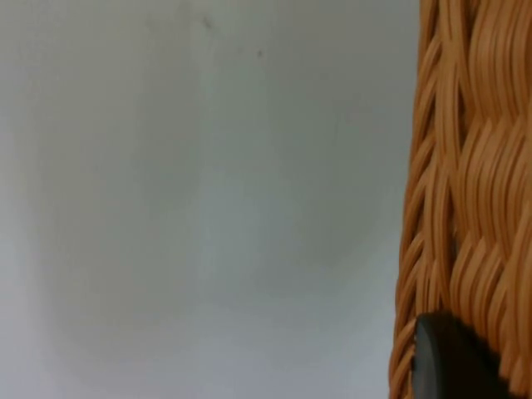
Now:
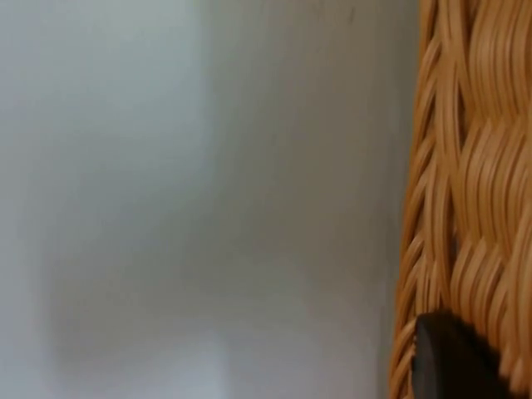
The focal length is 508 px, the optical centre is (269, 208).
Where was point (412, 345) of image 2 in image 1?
on the gripper
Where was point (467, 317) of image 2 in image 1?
moved
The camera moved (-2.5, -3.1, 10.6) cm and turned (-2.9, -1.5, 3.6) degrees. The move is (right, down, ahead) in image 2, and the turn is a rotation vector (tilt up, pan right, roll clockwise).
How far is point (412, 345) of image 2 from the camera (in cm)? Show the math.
Same point in image 1: it moves with the camera, so can't triangulate
Depth ≈ 13.2 cm
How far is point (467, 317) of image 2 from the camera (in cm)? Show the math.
Same point in image 1: it moved, so can't triangulate
Depth ≈ 11.4 cm
